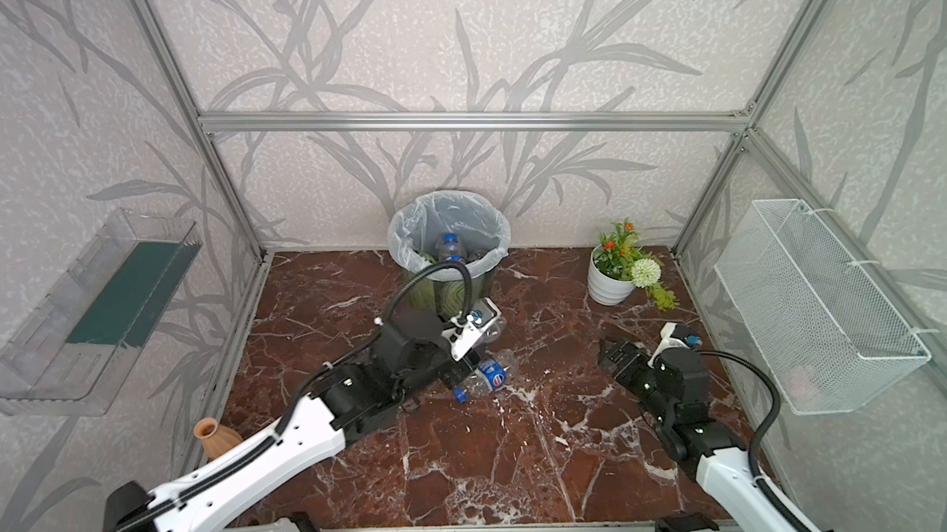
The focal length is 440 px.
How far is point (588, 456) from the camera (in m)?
0.875
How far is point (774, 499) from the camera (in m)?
0.501
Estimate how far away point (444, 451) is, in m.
0.882
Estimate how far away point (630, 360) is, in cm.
74.3
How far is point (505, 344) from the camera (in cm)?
104.3
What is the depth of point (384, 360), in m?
0.528
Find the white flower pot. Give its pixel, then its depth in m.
(607, 290), 1.053 m
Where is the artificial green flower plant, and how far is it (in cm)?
(621, 252), 100.9 cm
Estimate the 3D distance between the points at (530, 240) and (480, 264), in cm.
46.0
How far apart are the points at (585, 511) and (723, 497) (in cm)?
31.5
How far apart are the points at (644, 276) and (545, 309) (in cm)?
24.2
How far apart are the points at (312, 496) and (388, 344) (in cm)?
48.8
